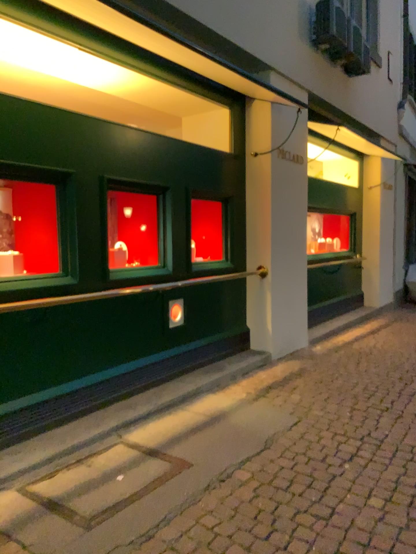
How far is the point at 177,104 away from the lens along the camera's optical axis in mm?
4469

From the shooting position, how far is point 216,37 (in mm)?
4055

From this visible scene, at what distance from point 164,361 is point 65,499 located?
1.84m

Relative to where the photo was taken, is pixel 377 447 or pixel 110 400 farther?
pixel 110 400

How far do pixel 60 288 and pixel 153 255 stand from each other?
3.60 ft

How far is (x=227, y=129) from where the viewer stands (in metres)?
4.82

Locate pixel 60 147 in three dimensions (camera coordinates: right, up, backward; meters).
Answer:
(-0.98, 0.83, -3.12)

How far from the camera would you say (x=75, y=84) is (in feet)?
13.3

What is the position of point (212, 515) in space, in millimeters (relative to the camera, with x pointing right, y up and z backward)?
(25, -1172, -2225)

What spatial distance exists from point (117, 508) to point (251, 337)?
9.56 feet

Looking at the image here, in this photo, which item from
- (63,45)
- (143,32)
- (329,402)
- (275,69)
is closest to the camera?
(143,32)

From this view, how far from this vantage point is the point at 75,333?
328cm

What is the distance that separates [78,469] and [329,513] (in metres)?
1.37

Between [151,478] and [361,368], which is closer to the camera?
[151,478]

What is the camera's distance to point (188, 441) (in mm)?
2973

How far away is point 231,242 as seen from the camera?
4980 mm

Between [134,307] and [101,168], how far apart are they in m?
1.12

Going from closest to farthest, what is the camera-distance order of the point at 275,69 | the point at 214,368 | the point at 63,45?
the point at 63,45
the point at 214,368
the point at 275,69

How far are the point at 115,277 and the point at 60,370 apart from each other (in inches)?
31.9

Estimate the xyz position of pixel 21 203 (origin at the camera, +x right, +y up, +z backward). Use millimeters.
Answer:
(-1375, 501, -3441)

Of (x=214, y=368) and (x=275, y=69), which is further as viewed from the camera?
(x=275, y=69)

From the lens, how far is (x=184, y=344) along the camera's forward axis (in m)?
4.38

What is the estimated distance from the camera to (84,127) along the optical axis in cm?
329
